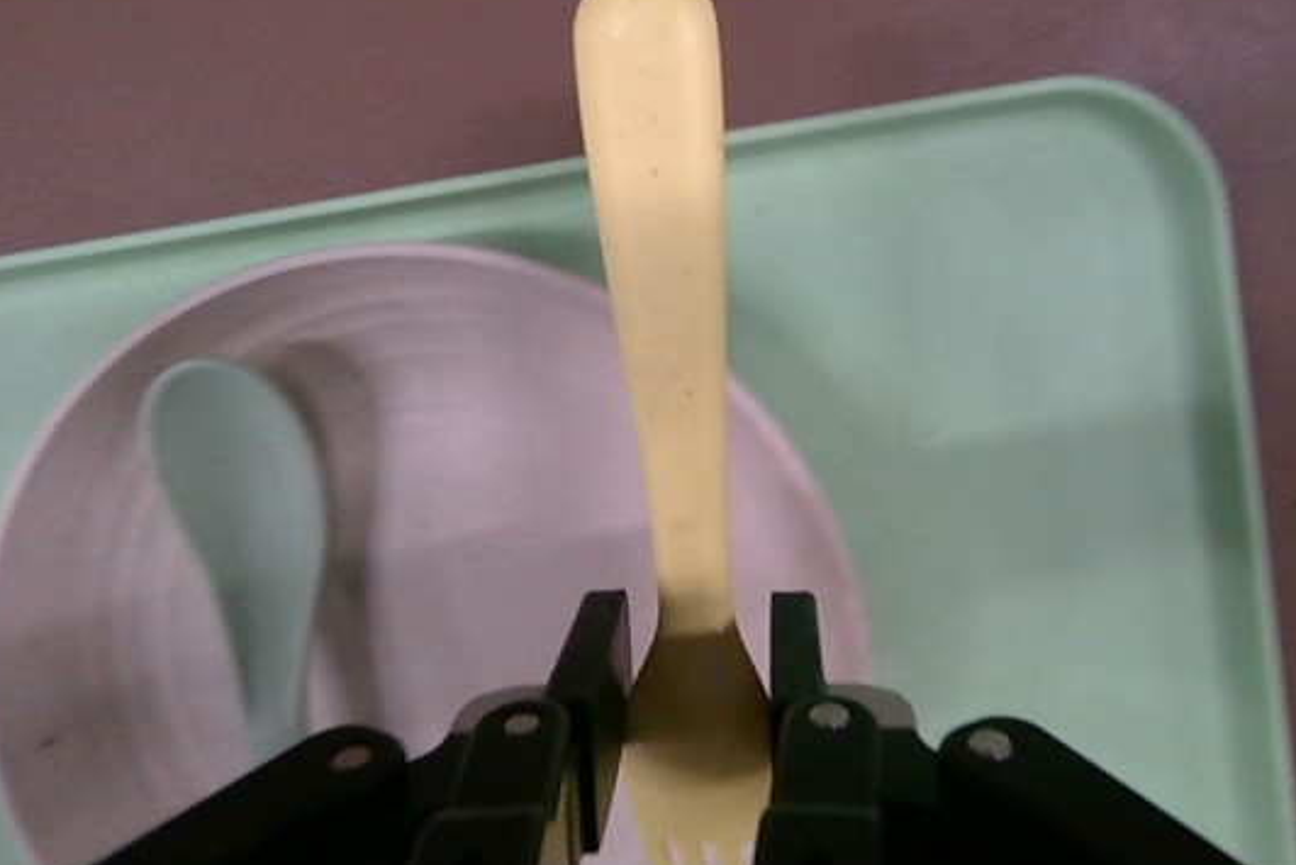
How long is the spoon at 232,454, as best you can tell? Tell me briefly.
It comes to about 7.5cm.
